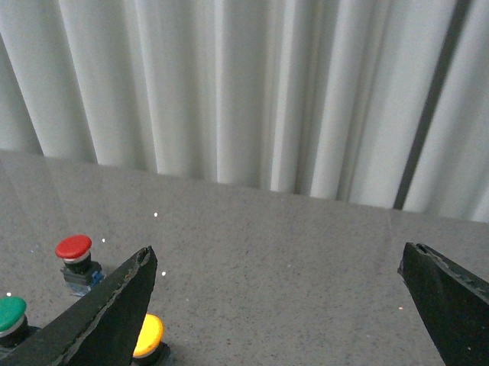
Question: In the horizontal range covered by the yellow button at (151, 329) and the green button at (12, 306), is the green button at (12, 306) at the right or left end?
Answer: left

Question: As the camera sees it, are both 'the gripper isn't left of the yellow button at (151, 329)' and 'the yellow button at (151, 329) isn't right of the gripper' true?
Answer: yes

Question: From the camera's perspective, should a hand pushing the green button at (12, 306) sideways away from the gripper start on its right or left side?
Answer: right

